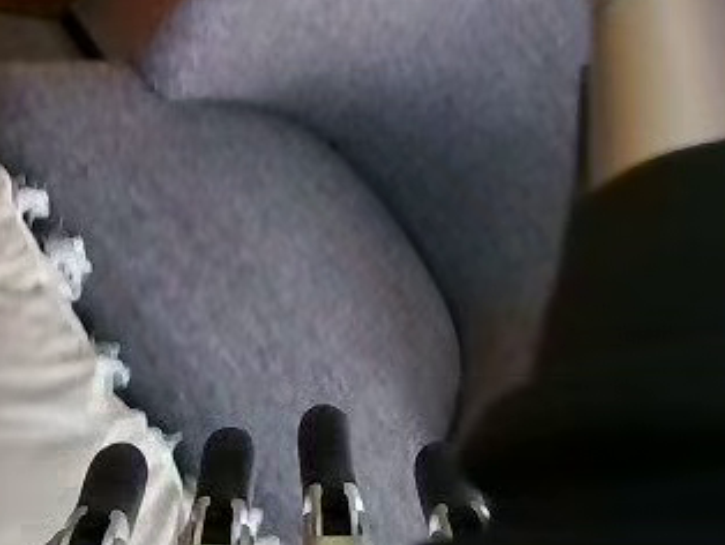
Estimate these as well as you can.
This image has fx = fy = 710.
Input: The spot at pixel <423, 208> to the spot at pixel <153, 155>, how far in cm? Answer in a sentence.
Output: It's about 49.5 centimeters.
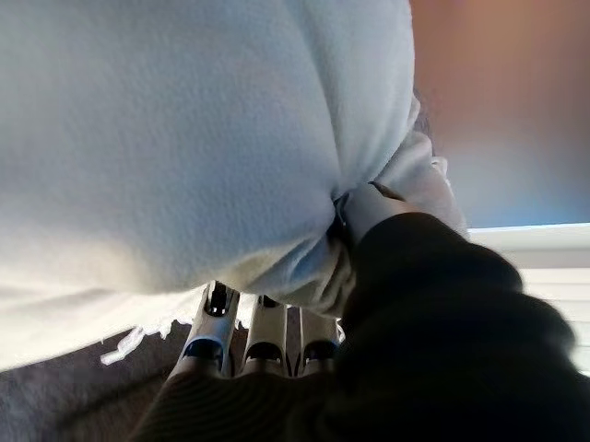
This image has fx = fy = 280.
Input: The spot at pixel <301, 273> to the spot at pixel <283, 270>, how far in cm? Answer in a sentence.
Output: It's about 0.5 centimeters.
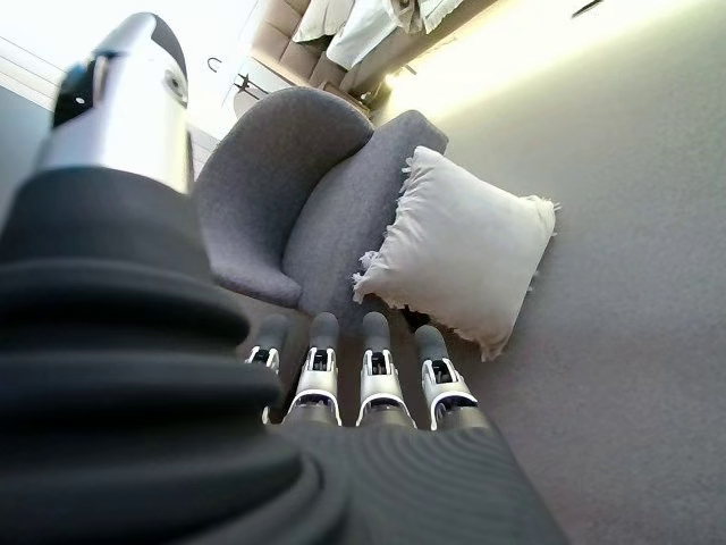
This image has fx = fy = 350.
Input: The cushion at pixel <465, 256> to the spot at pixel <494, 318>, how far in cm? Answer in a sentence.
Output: It's about 15.2 centimeters.
